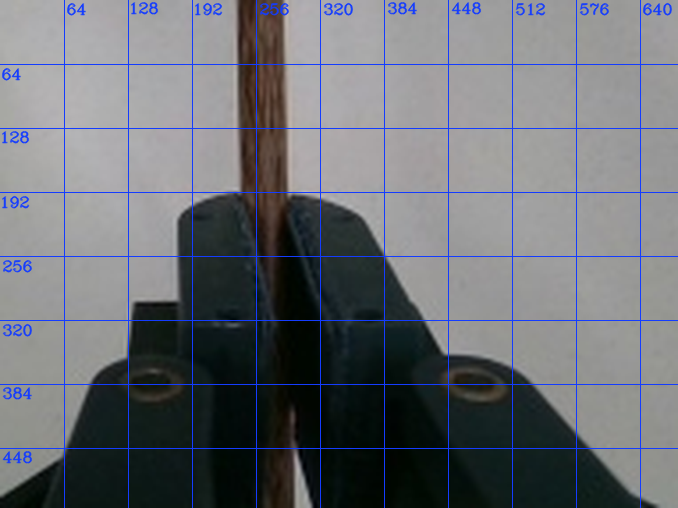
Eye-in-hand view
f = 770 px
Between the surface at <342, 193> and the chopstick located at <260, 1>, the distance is 7.2 centimeters.
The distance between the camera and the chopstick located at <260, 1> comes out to 9.6 centimeters.
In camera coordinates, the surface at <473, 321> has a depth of 16.4 centimeters.
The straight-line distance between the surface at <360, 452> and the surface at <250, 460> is 1.1 centimeters.
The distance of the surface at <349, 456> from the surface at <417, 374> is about 1.2 centimeters.
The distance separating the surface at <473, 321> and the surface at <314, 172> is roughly 4.4 centimeters.
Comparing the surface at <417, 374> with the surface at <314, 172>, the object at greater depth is the surface at <314, 172>.
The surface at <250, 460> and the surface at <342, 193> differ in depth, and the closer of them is the surface at <250, 460>.
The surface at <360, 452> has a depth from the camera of 7.8 centimeters.
